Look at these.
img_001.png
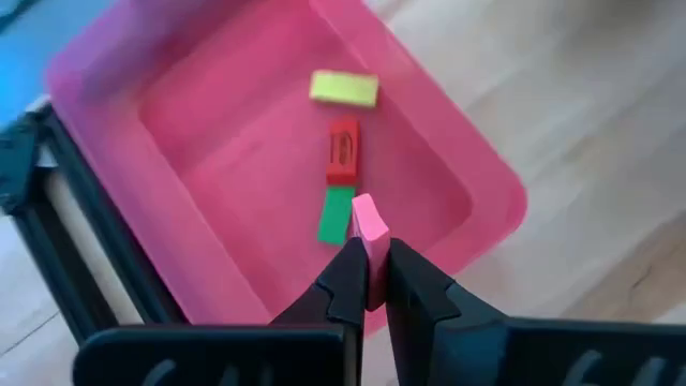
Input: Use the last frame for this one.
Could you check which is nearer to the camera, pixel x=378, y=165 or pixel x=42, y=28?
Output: pixel x=378, y=165
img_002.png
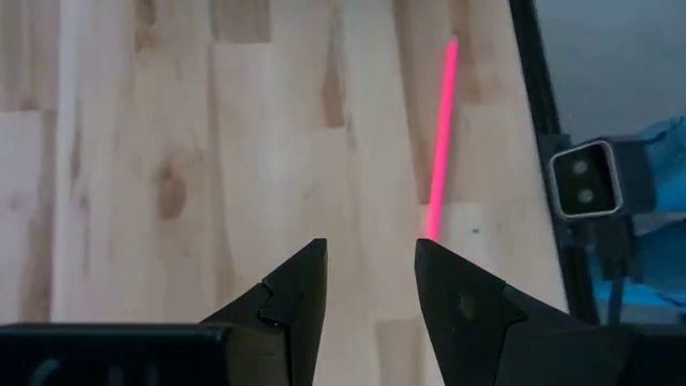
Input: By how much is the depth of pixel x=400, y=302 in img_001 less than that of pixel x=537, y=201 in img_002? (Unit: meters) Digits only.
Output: 0.166
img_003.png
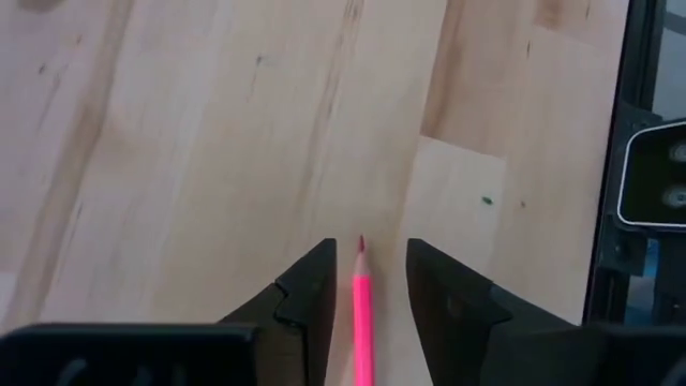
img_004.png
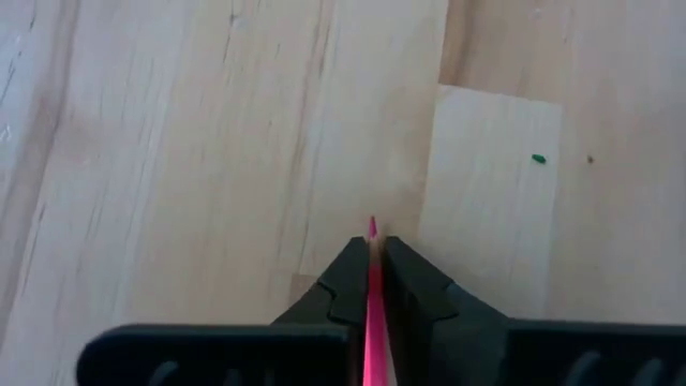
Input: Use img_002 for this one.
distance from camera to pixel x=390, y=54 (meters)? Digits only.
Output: 0.248
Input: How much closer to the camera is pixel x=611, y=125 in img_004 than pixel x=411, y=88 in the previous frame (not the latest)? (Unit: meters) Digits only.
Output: 0.059
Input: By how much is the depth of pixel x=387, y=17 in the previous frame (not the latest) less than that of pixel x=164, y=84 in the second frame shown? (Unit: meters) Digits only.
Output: 0.070
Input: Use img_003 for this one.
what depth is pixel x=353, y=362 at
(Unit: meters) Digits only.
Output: 0.139
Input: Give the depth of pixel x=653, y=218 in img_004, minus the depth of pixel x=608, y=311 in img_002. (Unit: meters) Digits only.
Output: -0.134
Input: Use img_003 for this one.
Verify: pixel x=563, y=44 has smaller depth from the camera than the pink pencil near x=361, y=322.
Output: no
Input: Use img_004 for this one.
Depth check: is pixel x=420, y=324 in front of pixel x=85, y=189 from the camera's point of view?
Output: yes
